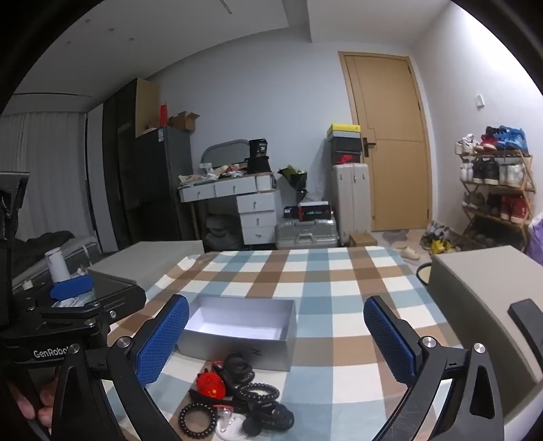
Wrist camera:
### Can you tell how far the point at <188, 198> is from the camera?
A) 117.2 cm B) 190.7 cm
B) 190.7 cm

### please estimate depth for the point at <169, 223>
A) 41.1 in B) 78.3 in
B) 78.3 in

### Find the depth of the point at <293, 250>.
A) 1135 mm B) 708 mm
B) 708 mm

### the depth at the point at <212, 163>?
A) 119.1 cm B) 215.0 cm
B) 215.0 cm

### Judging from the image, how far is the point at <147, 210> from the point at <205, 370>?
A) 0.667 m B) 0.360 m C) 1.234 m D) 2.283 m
D) 2.283 m

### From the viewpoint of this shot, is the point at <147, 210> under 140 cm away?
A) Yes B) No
B) No

